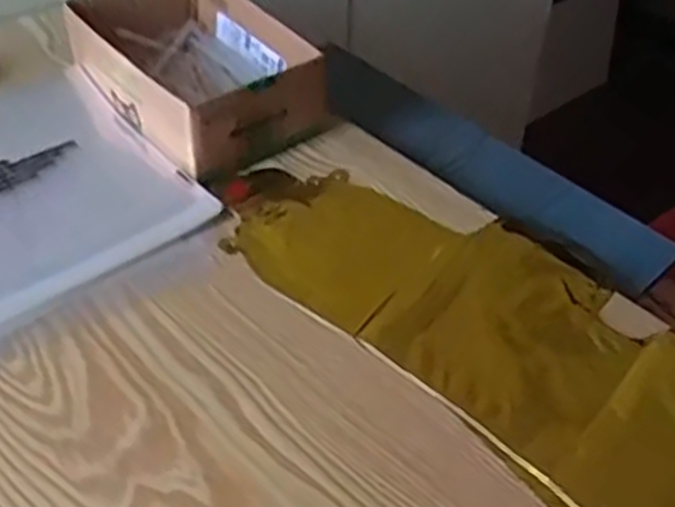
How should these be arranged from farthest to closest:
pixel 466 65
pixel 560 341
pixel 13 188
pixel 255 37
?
1. pixel 466 65
2. pixel 255 37
3. pixel 13 188
4. pixel 560 341

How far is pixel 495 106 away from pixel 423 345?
1.560m

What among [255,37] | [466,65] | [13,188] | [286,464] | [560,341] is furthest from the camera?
[466,65]

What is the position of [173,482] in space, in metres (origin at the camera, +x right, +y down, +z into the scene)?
(-0.088, 0.124, 0.455)

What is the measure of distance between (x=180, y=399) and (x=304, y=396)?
0.072 metres

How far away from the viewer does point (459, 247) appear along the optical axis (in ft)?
1.916

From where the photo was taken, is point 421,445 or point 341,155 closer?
point 421,445

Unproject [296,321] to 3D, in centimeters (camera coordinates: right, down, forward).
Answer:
(-2.7, 4.4, 54.3)

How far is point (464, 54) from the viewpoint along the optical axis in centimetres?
187.8

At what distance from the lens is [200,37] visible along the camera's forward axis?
0.751m

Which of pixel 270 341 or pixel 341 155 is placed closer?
pixel 270 341

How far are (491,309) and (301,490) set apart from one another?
0.175m

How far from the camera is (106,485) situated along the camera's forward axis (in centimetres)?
45.5

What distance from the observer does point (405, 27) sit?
1.851 m

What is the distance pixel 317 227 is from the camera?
23.55 inches

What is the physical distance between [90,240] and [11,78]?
236 millimetres

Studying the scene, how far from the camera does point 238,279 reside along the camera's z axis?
1.865 feet

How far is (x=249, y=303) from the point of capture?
0.553m

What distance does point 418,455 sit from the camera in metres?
0.470

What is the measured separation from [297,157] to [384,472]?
11.59 inches

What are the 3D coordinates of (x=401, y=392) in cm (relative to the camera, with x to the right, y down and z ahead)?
(3.9, 8.4, 50.2)

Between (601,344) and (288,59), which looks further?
(288,59)

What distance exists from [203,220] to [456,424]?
0.786 ft
